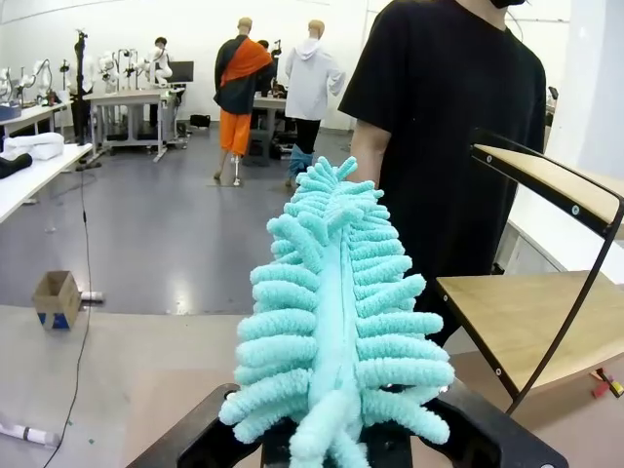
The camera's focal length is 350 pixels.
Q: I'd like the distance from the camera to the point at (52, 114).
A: 2.93 m
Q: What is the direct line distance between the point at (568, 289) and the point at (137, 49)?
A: 5.92 m
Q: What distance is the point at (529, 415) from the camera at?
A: 0.44 m
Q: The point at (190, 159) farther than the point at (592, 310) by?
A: 3.77 m
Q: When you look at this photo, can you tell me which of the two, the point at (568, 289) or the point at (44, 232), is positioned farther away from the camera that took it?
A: the point at (44, 232)
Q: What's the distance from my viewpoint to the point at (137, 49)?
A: 4.30 m
